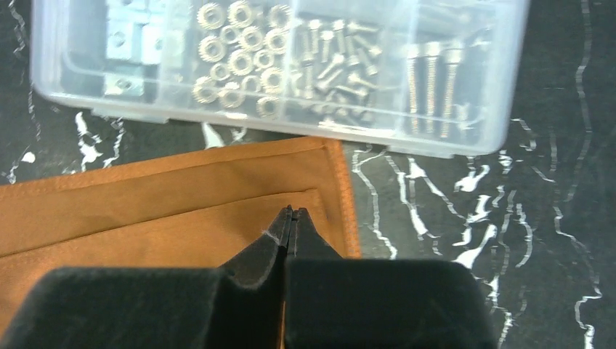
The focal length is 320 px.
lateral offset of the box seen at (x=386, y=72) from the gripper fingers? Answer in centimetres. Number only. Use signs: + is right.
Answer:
+5.1
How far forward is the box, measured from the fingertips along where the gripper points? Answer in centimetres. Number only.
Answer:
7.1
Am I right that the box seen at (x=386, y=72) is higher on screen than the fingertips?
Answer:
yes
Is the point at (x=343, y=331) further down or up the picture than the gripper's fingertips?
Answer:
down
